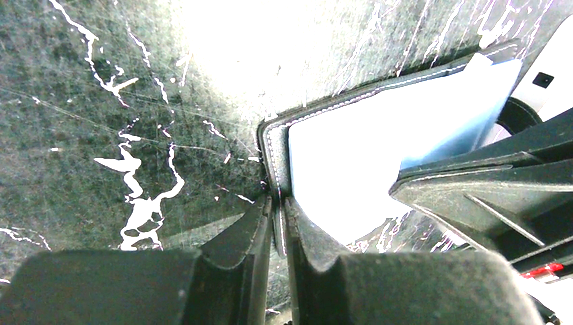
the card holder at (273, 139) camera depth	12.5 cm.
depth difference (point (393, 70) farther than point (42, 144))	5.4 cm.
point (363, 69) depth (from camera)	12.8 cm.
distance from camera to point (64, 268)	3.2 cm.
